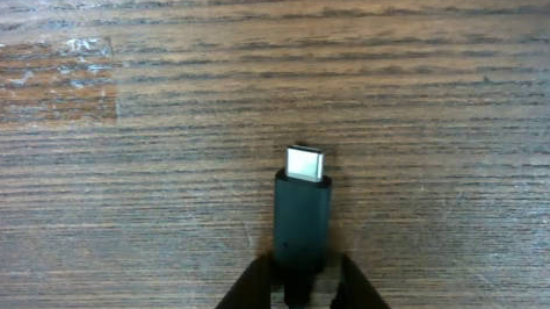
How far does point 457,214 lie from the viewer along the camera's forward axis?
0.278ft

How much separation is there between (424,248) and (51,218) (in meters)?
0.091

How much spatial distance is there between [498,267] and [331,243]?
1.65 inches

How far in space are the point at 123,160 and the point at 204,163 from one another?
1.9 centimetres

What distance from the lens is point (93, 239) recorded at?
0.323ft

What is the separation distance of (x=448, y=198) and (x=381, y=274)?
0.026 metres

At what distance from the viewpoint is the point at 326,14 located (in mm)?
70

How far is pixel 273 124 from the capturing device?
0.263ft

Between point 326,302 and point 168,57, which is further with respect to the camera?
point 326,302

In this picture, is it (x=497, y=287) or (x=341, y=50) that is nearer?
(x=341, y=50)

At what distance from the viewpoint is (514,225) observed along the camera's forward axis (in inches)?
3.32

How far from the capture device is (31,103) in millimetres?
84

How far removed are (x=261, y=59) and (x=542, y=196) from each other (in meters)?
0.070

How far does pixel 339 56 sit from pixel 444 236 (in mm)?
50

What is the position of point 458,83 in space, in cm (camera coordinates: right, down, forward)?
(3.7, -1.4, 7.2)

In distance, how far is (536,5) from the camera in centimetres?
6.5

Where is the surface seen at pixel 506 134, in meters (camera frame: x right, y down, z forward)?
(0.049, -0.004, 0.076)

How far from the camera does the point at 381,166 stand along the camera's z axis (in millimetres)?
82

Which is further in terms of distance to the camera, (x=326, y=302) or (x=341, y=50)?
(x=326, y=302)

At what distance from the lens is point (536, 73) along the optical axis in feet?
0.229

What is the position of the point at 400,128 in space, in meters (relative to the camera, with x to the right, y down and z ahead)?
(0.027, -0.006, 0.077)
